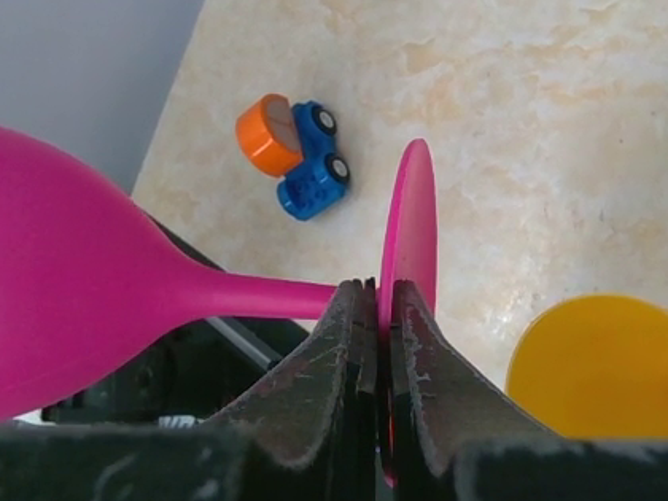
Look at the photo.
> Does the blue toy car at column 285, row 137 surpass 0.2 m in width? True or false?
false
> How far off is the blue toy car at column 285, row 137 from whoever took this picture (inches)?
21.6 in
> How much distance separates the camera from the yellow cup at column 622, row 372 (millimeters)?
261 mm
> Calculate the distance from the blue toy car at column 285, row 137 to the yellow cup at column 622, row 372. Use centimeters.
35.7 cm
